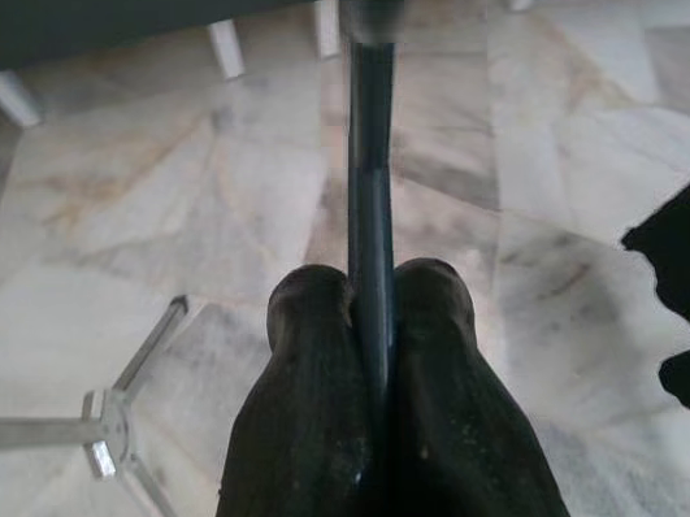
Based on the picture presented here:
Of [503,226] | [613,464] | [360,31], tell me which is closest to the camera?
[360,31]

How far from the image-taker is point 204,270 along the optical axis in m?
0.85

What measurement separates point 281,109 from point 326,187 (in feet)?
0.61

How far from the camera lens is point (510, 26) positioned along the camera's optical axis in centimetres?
102.3

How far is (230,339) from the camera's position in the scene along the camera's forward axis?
2.651ft

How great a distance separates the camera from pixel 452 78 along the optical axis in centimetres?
98.8

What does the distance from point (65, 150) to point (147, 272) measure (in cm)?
30.2

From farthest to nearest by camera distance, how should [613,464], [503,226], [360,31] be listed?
[503,226], [613,464], [360,31]

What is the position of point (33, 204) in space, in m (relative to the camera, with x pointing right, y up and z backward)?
(-0.549, 0.095, -0.899)

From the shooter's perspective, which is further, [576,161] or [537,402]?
[576,161]

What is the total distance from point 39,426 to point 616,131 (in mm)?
963

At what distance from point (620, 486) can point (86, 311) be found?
83.1 centimetres

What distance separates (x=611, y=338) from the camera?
2.663 ft

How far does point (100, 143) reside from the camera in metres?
0.95

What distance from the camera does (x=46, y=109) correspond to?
0.97 m

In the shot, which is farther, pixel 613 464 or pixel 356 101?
pixel 613 464

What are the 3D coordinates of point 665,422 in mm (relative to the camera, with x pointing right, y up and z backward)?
(456, -234, -759)

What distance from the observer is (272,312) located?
8.4 cm

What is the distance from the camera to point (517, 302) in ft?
2.74

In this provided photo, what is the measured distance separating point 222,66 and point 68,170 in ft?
1.11

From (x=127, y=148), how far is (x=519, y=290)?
0.72 meters

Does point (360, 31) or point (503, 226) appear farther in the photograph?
point (503, 226)

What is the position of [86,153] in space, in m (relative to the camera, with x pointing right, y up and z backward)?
(-0.471, 0.190, -0.938)
